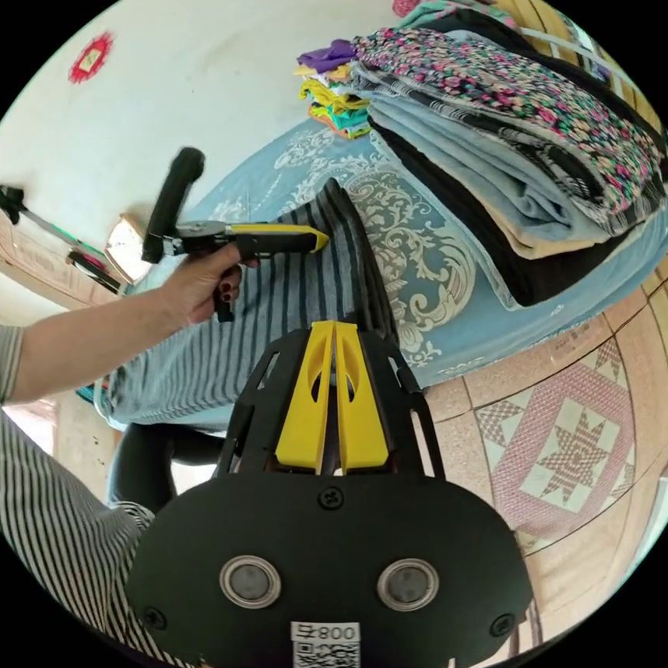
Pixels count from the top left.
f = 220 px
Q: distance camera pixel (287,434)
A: The depth is 2.6in.
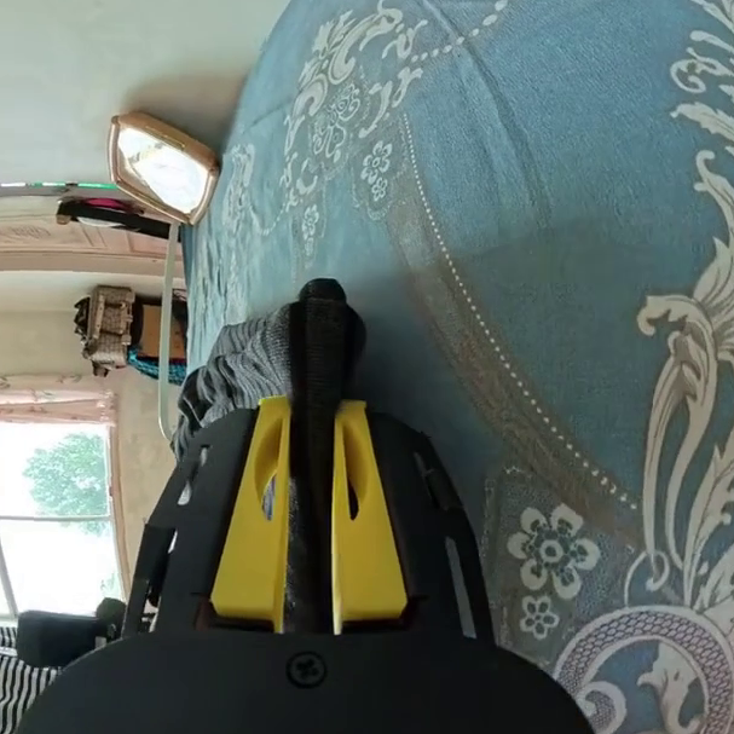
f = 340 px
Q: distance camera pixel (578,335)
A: The depth is 4.9in.
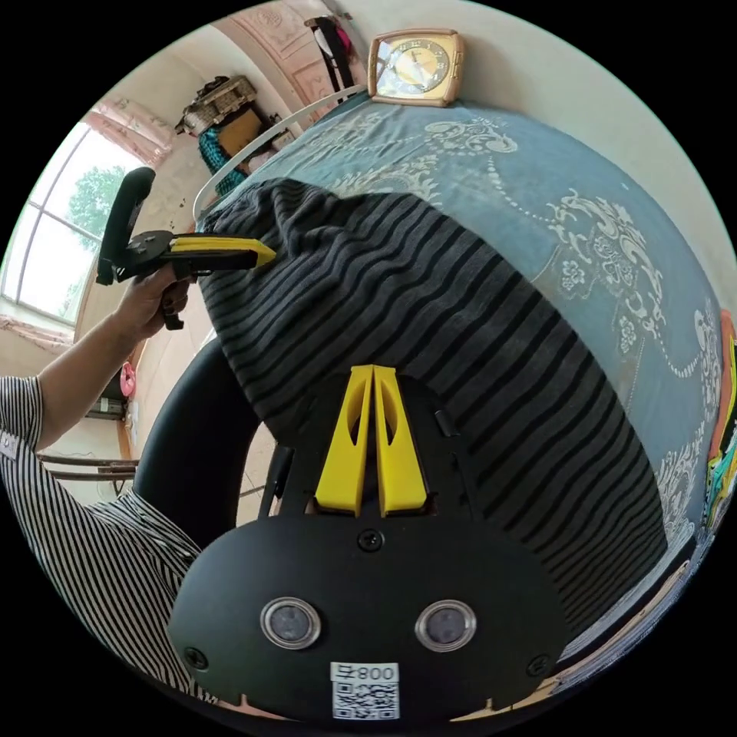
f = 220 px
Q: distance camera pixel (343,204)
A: The depth is 10.7in.
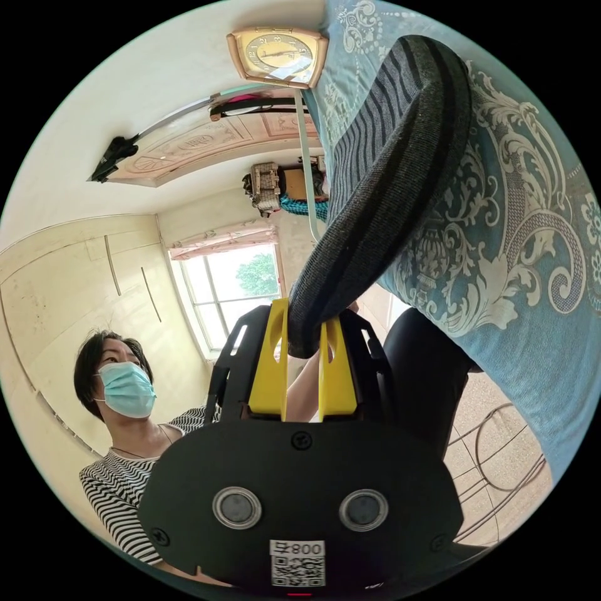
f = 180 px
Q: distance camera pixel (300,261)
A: The depth is 115.5in.
